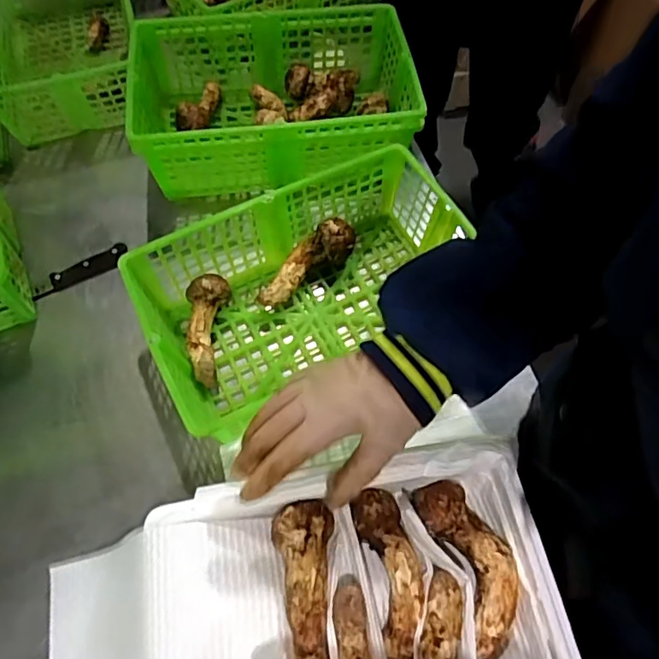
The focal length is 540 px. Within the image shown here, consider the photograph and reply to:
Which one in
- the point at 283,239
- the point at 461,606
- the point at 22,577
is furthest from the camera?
the point at 283,239

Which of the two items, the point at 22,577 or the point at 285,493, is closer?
the point at 285,493

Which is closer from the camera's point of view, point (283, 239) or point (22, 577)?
point (22, 577)

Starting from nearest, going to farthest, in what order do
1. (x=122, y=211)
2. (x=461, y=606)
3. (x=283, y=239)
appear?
1. (x=461, y=606)
2. (x=283, y=239)
3. (x=122, y=211)

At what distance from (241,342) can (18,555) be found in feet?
0.98

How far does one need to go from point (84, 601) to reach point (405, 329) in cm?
38.5

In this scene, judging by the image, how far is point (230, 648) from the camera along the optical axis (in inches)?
15.20

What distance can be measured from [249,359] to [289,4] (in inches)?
20.51

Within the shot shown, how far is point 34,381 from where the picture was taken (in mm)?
592

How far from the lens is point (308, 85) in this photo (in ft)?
2.37

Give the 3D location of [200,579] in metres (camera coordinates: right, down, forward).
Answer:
(-0.094, 0.183, 0.395)

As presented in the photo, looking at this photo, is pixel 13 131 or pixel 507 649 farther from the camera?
pixel 13 131

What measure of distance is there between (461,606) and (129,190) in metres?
0.63

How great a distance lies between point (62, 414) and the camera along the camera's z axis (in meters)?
0.58

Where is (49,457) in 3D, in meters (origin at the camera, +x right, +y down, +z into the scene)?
(-0.293, 0.134, 0.564)

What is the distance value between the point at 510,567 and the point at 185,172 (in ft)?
1.77

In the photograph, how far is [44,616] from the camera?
1.647 ft

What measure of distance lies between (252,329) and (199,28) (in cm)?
39.5

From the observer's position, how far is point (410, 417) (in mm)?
376

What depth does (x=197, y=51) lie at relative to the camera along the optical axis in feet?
2.33

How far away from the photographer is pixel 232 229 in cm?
60.1

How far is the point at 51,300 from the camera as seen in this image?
63.7cm

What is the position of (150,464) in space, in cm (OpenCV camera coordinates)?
(-18.6, 14.1, 56.2)
